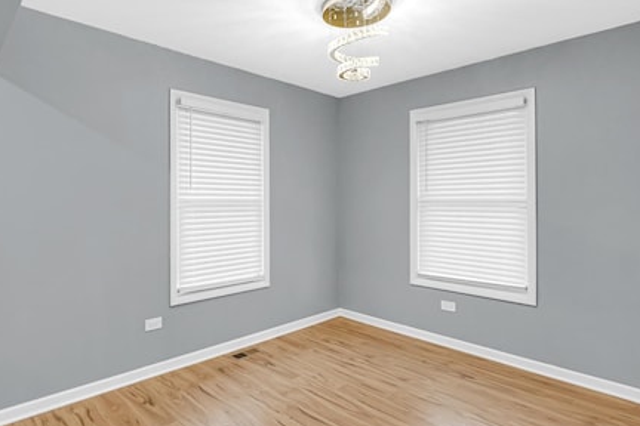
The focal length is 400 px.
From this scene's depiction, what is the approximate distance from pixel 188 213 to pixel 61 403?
159 centimetres

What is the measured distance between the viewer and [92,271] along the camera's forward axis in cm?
265

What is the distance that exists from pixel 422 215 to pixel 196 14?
9.06ft

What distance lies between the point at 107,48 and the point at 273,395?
9.09 feet

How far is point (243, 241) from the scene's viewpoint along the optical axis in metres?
3.73

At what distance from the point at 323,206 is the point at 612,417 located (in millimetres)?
2858

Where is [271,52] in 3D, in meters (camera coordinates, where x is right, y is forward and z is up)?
(-0.41, 3.21, 1.34)

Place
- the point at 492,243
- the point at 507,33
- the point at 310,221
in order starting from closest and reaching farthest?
1. the point at 507,33
2. the point at 492,243
3. the point at 310,221

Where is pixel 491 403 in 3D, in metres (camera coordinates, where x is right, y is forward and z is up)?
(1.13, 2.89, -1.27)

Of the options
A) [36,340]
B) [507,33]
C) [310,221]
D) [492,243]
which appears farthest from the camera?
[310,221]

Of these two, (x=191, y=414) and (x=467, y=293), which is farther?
(x=467, y=293)

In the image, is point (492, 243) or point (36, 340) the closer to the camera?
point (36, 340)

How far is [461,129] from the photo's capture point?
381 centimetres

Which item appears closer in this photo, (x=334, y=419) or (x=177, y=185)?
(x=334, y=419)

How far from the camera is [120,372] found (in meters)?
2.82

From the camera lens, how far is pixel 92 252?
2.65 m

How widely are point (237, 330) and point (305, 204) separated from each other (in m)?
1.48

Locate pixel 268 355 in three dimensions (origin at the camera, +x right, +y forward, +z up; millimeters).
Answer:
(-471, 3520, -1248)

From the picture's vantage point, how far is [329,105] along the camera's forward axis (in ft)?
15.0

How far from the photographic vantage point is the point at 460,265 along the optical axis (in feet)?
12.7

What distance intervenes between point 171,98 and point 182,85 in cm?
17

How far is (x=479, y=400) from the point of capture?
2.92 m

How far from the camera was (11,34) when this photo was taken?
7.31ft
